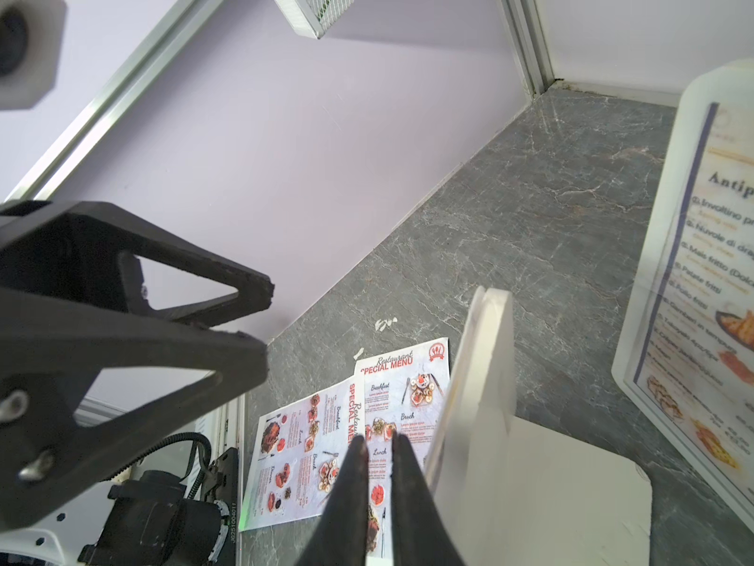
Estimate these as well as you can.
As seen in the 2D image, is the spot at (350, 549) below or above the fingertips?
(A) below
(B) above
A
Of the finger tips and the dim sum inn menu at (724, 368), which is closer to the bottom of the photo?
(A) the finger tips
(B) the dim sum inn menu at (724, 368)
A
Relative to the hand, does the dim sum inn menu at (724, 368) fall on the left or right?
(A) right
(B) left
A
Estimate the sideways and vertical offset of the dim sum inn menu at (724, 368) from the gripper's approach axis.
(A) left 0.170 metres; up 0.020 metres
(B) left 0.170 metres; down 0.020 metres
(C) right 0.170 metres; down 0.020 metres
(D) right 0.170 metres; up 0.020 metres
C
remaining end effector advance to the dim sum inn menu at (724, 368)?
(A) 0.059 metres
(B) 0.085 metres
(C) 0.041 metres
A
